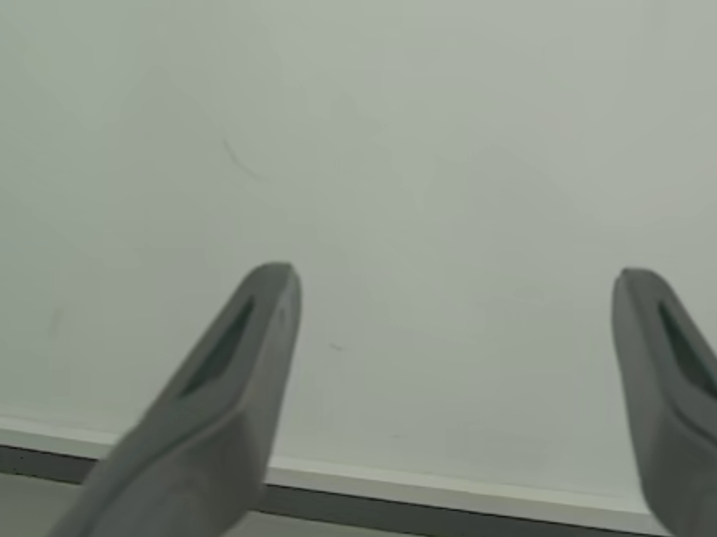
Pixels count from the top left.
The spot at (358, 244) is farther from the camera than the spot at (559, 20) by 5.1 inches.
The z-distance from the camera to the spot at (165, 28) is 24.2 inches.
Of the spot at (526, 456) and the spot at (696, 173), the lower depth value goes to the spot at (696, 173).
